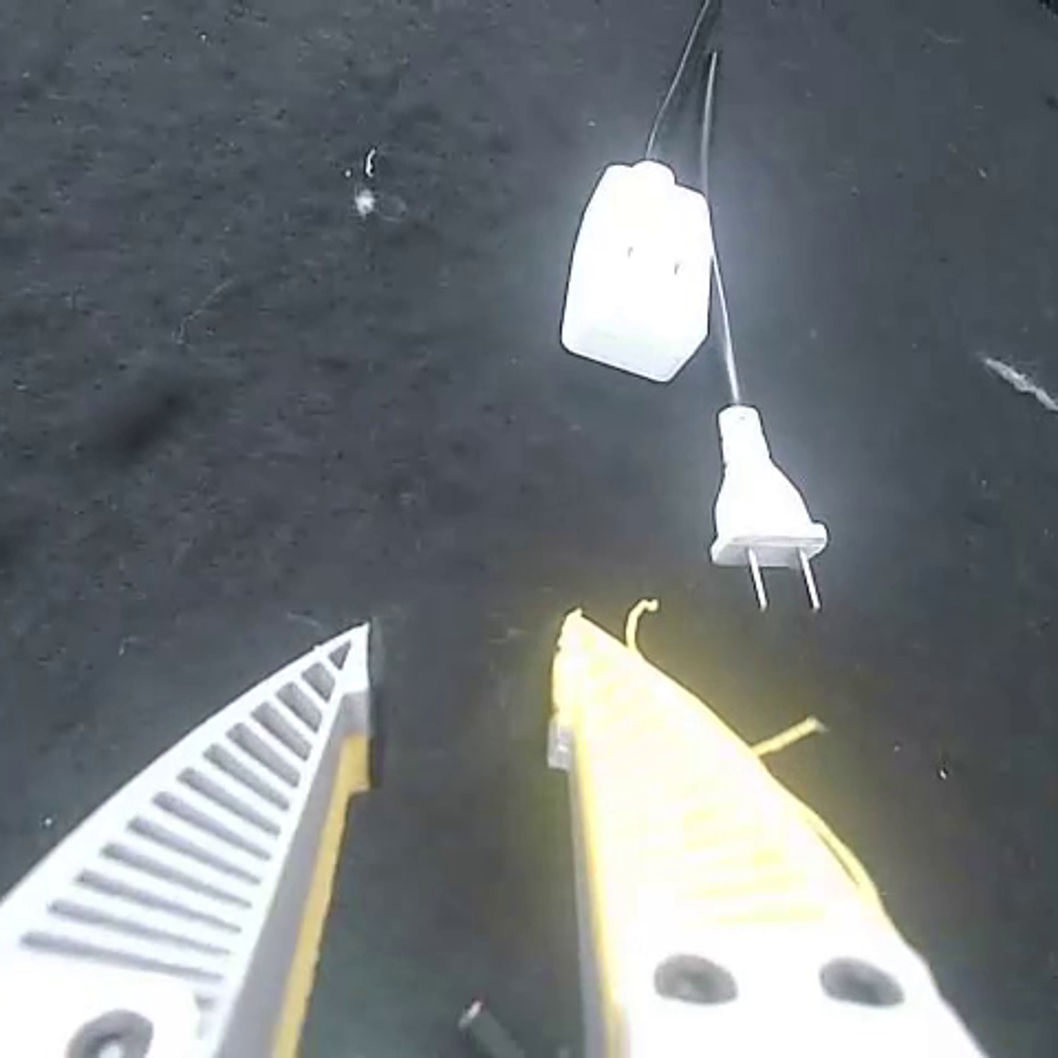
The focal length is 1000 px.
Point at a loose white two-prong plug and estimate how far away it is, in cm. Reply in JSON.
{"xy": [765, 503], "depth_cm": 22.3}
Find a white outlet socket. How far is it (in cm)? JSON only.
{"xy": [640, 270], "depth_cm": 23.0}
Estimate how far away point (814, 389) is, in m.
0.260
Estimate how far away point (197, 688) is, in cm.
18.5
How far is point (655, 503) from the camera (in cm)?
23.1
